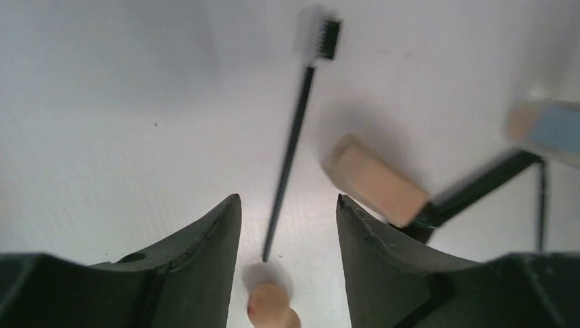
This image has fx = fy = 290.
How far away from the viewer does point (208, 16) sit in mm? No need to be exact. Write numbers in words.
One hundred fifty-nine millimetres.
Which would the camera see as farther away: point (86, 115) or point (423, 222)?
Point (423, 222).
Estimate depth: point (526, 201). Use mm. No need to be exact. Write numbers in words.
Two hundred sixty-five millimetres.
Please give distance of point (208, 16) from point (526, 201). Use mm. No need to be exact. Write numbers in words.
Three hundred two millimetres.
Looking at this photo, what's the depth of point (438, 232) in mm? No need to be exact. Write numbers in words.
Two hundred fifty-seven millimetres.
Tell me the distance between point (492, 187) and point (423, 222). Use mm. No need to be exact. Write numbers in words.
Seventy-three millimetres.
Would you say point (502, 229) lies more than 600 millimetres from where the camera is?
No.
If you stretched a string from point (438, 232) straight to point (502, 229), how long would it be in mm? No need to be exact. Write numbers in words.
Seventy millimetres.
